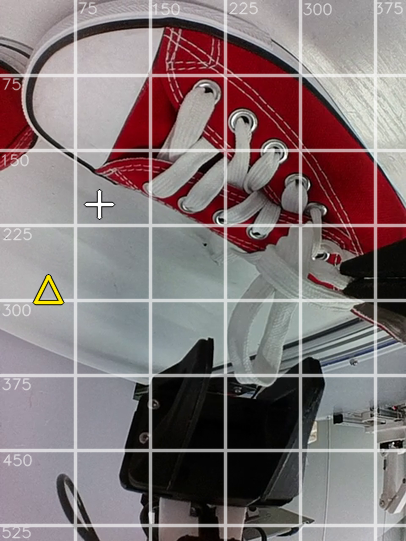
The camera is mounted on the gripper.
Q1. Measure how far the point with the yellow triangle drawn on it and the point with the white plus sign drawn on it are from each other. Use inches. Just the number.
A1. 6.6

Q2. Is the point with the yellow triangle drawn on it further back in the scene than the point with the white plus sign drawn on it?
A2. Yes

